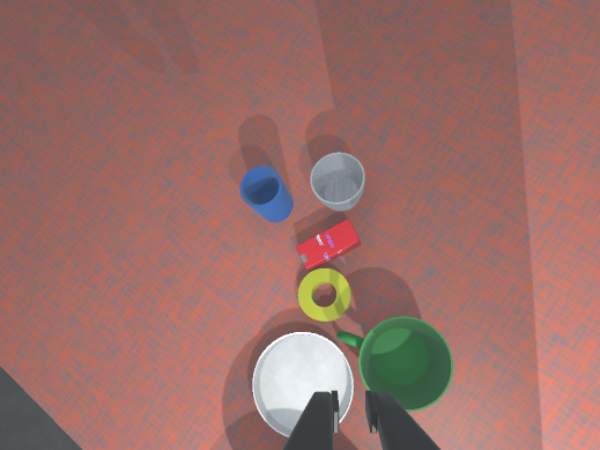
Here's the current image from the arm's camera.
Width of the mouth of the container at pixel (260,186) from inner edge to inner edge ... 46 mm
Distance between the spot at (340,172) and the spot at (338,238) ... 95 mm
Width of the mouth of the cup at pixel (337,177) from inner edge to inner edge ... 62 mm
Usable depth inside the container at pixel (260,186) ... 63 mm
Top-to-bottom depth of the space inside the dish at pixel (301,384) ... 19 mm
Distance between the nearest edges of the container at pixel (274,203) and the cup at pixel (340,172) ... 33 mm
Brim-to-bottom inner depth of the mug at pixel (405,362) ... 100 mm
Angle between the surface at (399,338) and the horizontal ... 0°
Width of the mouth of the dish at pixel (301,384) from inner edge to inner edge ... 118 mm
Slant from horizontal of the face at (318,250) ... 0°
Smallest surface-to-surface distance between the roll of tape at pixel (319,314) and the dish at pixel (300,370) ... 16 mm
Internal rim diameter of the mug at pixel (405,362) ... 84 mm
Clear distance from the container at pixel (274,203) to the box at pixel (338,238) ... 49 mm
